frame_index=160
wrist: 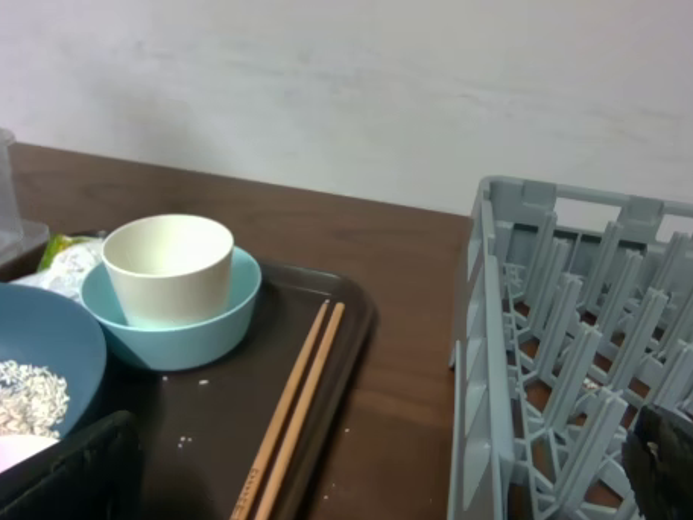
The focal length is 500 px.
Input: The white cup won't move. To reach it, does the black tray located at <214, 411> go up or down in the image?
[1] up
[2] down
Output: 1
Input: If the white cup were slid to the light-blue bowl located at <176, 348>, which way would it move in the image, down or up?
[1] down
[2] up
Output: 1
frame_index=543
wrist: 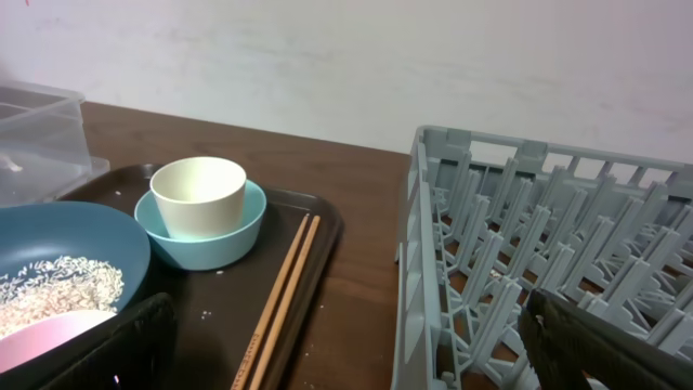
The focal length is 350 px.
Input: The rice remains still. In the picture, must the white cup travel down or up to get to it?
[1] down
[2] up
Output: 1
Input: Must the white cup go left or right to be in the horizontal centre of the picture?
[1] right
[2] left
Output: 1
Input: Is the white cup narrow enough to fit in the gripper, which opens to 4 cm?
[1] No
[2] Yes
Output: 1
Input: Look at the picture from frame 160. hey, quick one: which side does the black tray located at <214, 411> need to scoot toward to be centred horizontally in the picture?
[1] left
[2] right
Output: 2
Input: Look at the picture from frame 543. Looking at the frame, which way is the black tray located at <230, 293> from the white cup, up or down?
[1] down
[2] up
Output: 1
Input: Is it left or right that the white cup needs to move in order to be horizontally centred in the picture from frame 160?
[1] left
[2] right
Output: 2
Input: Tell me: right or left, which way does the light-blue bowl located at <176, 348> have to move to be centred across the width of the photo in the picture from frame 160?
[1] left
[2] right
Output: 2
